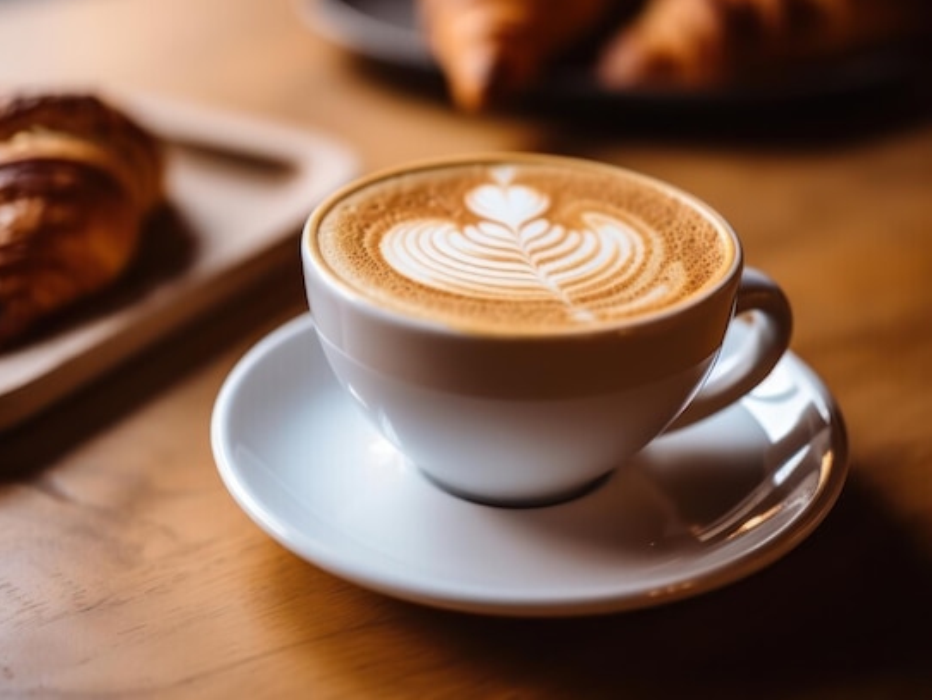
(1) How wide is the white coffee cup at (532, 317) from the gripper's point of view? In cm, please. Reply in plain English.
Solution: Looks like 11.0 cm.
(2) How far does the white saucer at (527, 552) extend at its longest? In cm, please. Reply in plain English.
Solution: Roughly 14.0 cm.
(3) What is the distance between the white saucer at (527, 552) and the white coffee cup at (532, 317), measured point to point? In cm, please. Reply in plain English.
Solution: 5.3 cm or so.
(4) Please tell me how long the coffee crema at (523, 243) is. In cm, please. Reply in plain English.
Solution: About 9.9 cm, I think.
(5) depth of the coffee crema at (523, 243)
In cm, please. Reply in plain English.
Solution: Roughly 44.0 cm.
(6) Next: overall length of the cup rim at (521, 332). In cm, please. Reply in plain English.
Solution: About 9.9 cm, I think.
